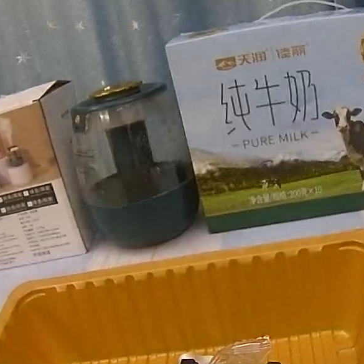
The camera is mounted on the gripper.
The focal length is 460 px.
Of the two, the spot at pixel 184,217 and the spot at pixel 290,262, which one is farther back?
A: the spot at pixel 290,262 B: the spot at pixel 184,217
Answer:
B: the spot at pixel 184,217
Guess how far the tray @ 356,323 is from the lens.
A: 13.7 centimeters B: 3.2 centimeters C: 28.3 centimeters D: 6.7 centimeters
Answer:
C: 28.3 centimeters
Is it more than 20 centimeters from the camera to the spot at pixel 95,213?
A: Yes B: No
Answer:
A: Yes
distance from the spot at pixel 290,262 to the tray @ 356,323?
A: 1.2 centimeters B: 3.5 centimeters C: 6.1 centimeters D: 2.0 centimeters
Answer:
C: 6.1 centimeters
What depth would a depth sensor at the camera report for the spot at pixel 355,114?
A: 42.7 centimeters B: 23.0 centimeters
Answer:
A: 42.7 centimeters
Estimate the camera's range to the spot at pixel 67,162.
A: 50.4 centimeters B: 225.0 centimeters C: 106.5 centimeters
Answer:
A: 50.4 centimeters
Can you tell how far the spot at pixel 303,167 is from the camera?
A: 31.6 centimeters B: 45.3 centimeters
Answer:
B: 45.3 centimeters
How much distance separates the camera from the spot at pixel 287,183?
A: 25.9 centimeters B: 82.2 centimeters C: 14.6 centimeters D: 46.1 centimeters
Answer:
D: 46.1 centimeters
